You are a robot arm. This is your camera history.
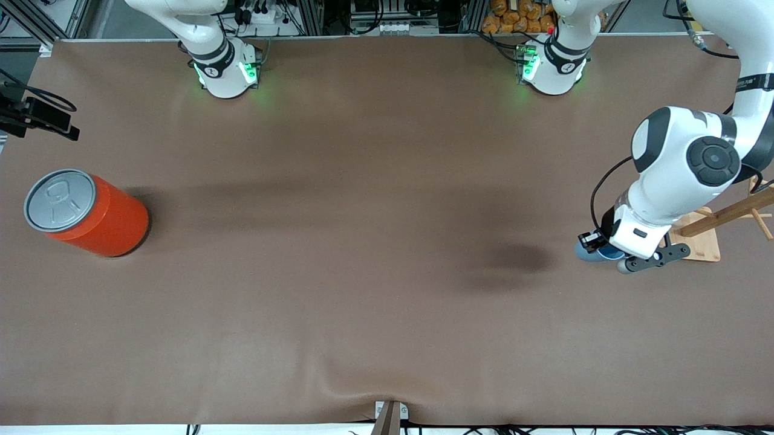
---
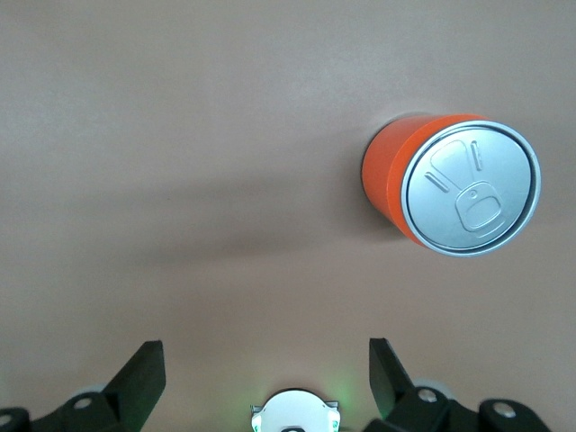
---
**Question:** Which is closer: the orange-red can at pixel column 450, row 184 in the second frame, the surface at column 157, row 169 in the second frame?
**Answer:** The orange-red can at pixel column 450, row 184 in the second frame

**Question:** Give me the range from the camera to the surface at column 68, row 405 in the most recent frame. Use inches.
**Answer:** 4.0 inches

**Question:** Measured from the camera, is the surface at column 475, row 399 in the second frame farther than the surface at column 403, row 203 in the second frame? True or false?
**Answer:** True

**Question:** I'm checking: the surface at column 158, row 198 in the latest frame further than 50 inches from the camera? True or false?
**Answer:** False

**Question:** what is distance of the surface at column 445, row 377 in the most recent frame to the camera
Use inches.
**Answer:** 28.2 inches

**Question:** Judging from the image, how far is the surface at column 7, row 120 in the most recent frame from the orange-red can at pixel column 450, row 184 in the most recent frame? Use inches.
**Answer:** 28.2 inches

